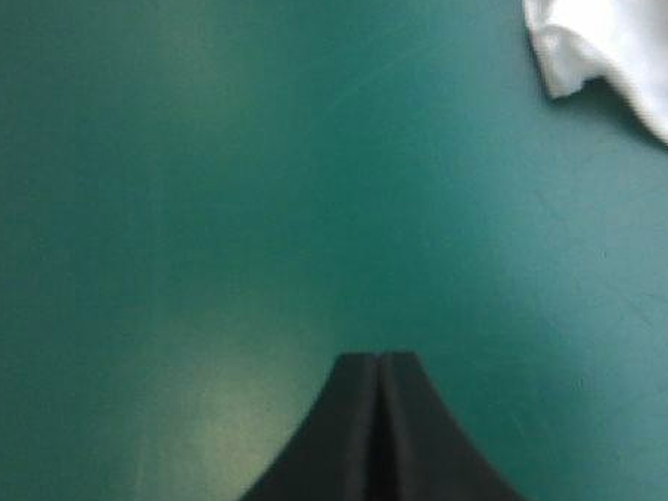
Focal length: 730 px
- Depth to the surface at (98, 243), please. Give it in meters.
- 0.392m.
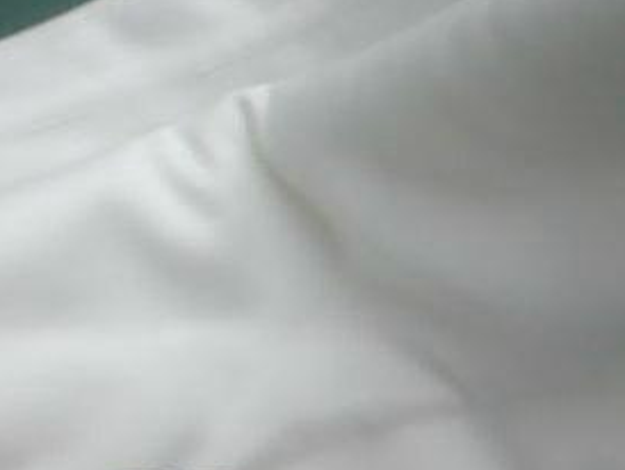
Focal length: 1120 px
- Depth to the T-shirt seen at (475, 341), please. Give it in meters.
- 0.215m.
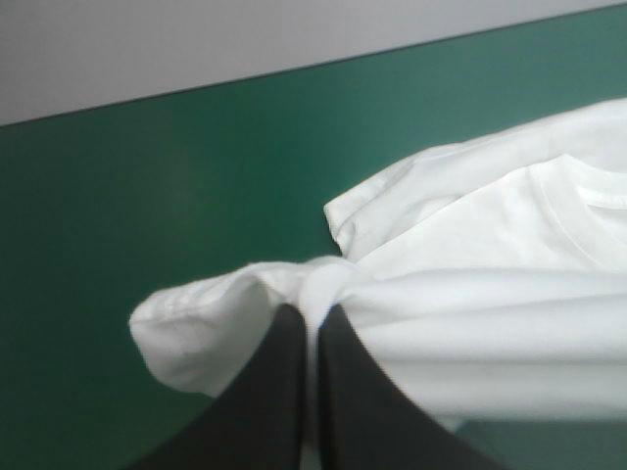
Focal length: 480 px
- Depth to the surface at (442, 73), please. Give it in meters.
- 0.391m.
